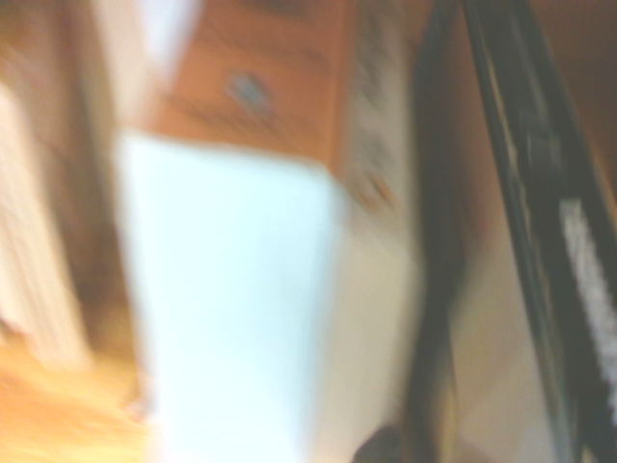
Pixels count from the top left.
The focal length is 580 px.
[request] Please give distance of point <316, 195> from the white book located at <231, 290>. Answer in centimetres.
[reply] Approximately 2.8 centimetres.
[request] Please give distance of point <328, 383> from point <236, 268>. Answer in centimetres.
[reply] Approximately 3.7 centimetres.
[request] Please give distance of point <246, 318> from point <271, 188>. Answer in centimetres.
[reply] Approximately 3.2 centimetres.
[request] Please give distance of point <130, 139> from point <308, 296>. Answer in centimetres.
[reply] Approximately 4.3 centimetres.
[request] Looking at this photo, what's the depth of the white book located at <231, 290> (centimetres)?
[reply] Its depth is about 11.3 centimetres.
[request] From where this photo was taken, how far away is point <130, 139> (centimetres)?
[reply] Roughly 9.3 centimetres.
